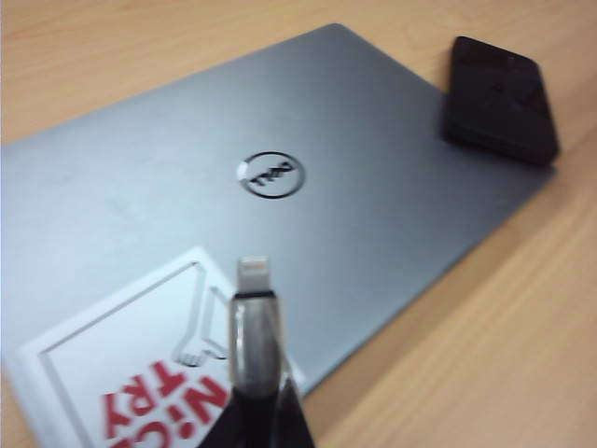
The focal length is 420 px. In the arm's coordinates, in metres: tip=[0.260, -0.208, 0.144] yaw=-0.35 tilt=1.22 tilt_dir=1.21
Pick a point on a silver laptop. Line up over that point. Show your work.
Silver laptop: pixel (299, 153)
Spot straight below the gripper: (265, 394)
Offset right in the image ≈ 0.005 m
Offset up in the image ≈ 0.184 m
Image right, in the arm's axes = (cos(yaw), sin(yaw)) = (cos(-0.35), sin(-0.35)) = (0.939, -0.343)
Image up, in the arm's axes = (-sin(yaw), cos(yaw)) = (0.343, 0.939)
Move = offset right × image right + offset up × image up = 0.005 × (0.939, -0.343) + 0.184 × (0.343, 0.939) = (0.068, 0.171) m
Target = tip + move = (0.260, -0.208) + (0.068, 0.171) = (0.328, -0.037) m
Length of the move = √(0.068² + 0.171²) = 0.184 m
Lined up to begin with (within 0.02 m)? 0.184 ≥ 0.02, so no
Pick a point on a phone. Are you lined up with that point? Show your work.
Phone: pixel (498, 112)
Spot straight below the gripper: (265, 394)
Offset right in the image ≈ 0.148 m
Offset up in the image ≈ 0.234 m
Image right, in the arm's axes = (cos(yaw), sin(yaw)) = (cos(-0.35), sin(-0.35)) = (0.939, -0.343)
Image up, in the arm's axes = (-sin(yaw), cos(yaw)) = (0.343, 0.939)
Move = offset right × image right + offset up × image up = 0.148 × (0.939, -0.343) + 0.234 × (0.343, 0.939) = (0.219, 0.169) m
Target = tip + move = (0.260, -0.208) + (0.219, 0.169) = (0.479, -0.039) m
Length of the move = √(0.219² + 0.169²) = 0.277 m
Lined up (within 0.02 m)? 0.277 ≥ 0.02, so no
